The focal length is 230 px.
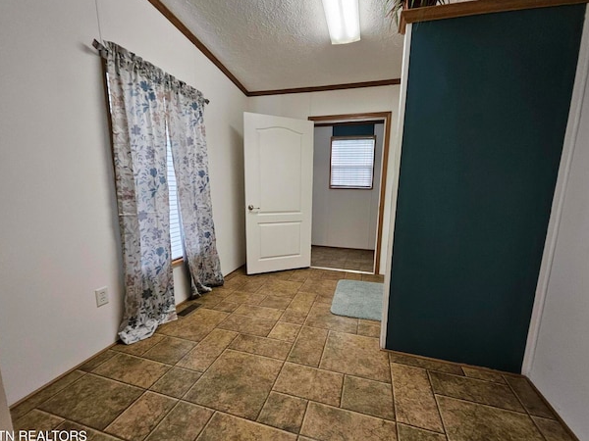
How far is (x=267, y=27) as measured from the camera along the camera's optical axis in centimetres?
214

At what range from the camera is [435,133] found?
4.54 feet

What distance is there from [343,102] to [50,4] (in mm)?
2585

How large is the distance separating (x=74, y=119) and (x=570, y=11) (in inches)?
108

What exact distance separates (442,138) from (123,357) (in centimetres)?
248

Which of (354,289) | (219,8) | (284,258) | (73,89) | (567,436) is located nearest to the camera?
(567,436)

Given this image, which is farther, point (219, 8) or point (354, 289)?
point (354, 289)

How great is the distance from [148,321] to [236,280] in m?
1.09

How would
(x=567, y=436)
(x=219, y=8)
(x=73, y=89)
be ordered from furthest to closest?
(x=219, y=8) > (x=73, y=89) > (x=567, y=436)

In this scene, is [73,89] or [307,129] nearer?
[73,89]

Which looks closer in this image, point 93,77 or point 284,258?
point 93,77

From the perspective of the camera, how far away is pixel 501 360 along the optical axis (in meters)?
1.43

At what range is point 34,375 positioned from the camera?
4.28 feet

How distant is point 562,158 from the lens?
1218mm

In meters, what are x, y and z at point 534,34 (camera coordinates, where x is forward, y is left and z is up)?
(1.21, -1.27, 0.98)

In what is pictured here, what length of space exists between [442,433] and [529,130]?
1.62m

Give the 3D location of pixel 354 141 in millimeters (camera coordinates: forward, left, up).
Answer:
(4149, -1085, 1401)

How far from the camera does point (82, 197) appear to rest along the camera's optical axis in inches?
58.1

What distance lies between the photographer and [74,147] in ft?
4.67

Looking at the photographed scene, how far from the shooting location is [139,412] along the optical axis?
1.20 metres

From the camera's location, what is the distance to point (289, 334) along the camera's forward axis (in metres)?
1.82

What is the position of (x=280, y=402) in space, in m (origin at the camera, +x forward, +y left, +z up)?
(1.25, 0.07, -0.98)

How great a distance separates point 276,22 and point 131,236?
7.00ft
